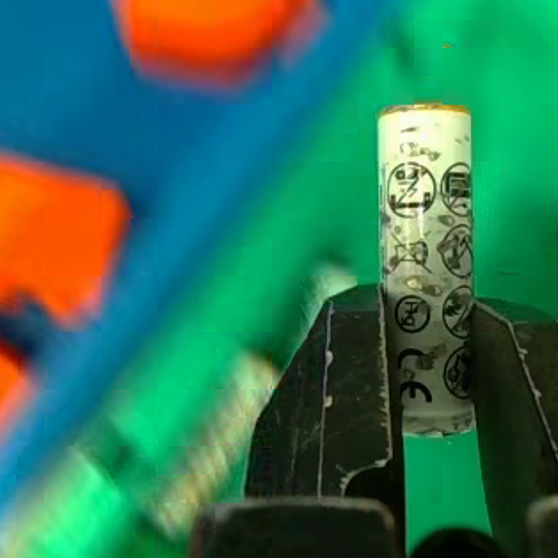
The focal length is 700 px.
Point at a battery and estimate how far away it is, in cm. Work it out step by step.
Position in the image: (427, 271)
Opposite edges: (424, 105), (428, 436)
Size in the image = √((428 − 424)² + (436 − 105)²) = 331 px
Physical size ≈ 4.7 cm
Depth = focal length × physical size / size in the image = 700 × 4.7 / 331 = 9.9 cm
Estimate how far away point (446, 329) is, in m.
0.099
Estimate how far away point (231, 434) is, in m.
0.147
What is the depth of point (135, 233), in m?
0.167
